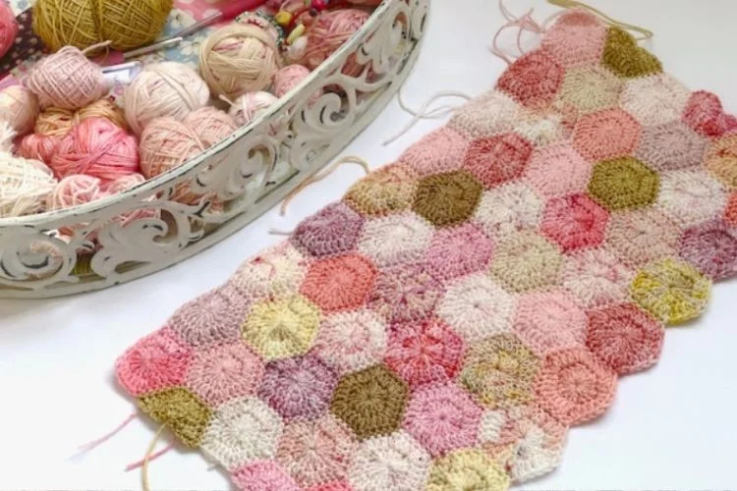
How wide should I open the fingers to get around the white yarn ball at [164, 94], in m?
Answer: ~0.047 m
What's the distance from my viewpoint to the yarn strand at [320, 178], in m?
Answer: ~0.777 m
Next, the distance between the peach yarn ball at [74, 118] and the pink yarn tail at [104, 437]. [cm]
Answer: ~18.9 cm
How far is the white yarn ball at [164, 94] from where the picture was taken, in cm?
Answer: ~75.6 cm
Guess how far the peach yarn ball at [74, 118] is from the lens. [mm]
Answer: ~767 mm
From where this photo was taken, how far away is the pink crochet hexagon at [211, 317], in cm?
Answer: ~70.8 cm
